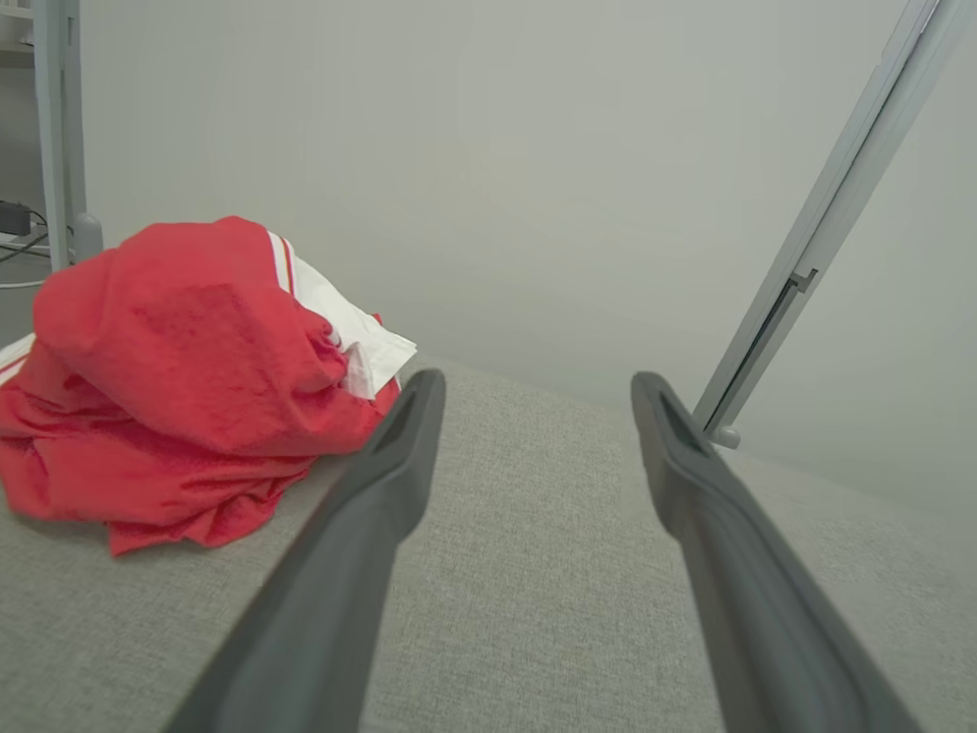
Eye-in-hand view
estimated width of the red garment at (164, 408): 14 cm
